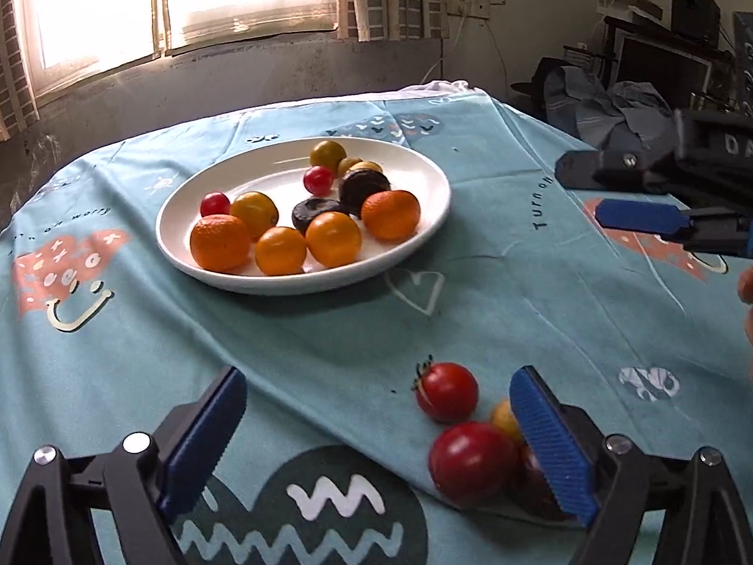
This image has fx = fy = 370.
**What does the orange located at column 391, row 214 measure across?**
0.044m.

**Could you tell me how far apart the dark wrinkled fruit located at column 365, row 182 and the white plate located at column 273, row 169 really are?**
0.145m.

